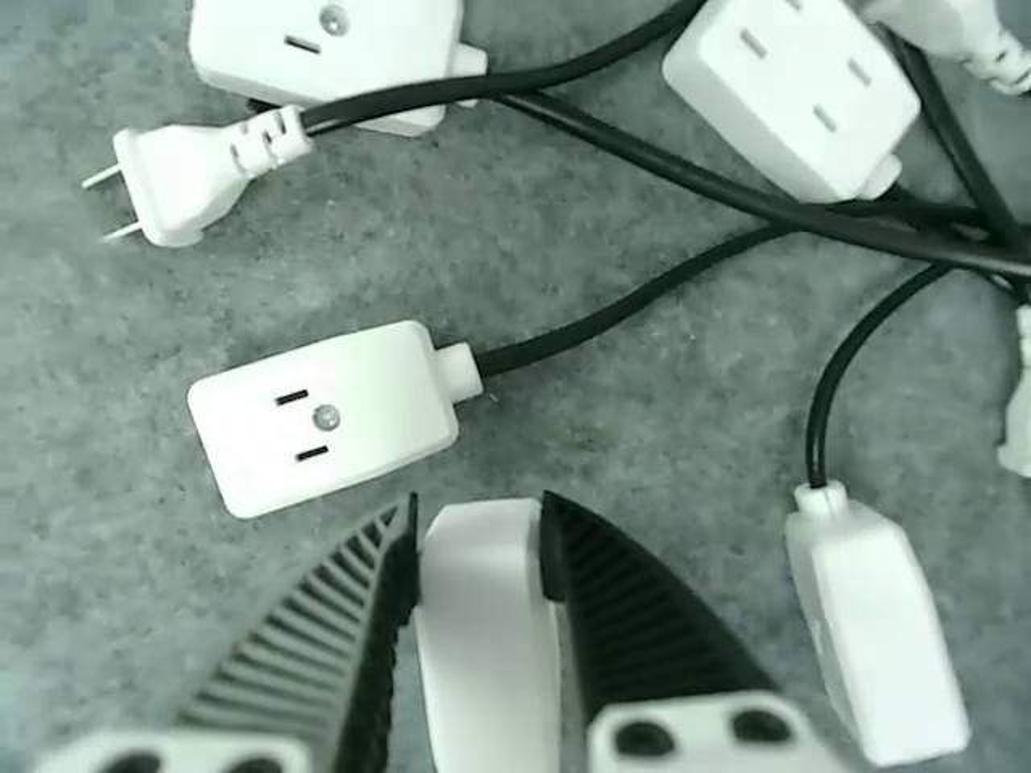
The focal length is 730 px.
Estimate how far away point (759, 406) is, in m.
0.173
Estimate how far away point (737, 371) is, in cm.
17.2
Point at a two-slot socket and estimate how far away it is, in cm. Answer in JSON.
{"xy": [749, 39], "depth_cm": 14.5}
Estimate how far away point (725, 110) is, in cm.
15.3
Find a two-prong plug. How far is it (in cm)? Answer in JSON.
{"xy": [184, 173], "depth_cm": 14.4}
